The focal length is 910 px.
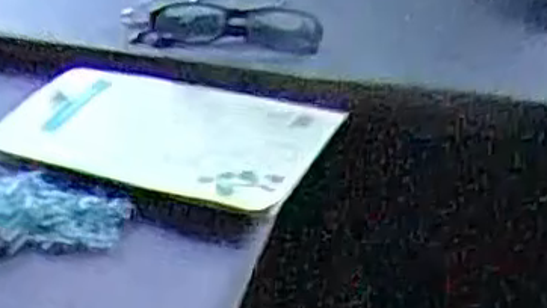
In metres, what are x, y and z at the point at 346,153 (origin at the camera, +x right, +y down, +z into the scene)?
(0.048, 0.000, 0.619)

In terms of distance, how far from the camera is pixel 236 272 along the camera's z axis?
492 millimetres

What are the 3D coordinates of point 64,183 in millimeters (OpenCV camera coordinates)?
(-128, 18, 549)

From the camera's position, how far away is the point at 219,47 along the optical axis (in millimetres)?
707

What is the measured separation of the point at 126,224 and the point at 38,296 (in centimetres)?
6.9

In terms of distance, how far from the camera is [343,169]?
61.3cm

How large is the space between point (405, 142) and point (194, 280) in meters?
0.19

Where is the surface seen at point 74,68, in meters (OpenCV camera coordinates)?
(-0.151, -0.065, 0.684)

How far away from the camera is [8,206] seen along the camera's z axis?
0.53 m

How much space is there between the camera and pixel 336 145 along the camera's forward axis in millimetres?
627

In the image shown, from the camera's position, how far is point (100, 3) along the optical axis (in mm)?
1091

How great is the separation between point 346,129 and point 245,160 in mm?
80

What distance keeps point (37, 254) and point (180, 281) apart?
8.6 cm

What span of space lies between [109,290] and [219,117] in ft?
0.63

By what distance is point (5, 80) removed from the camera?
704mm

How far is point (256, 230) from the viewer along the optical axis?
522 millimetres

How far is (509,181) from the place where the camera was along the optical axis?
62.6cm

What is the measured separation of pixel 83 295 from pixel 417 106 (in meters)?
0.26
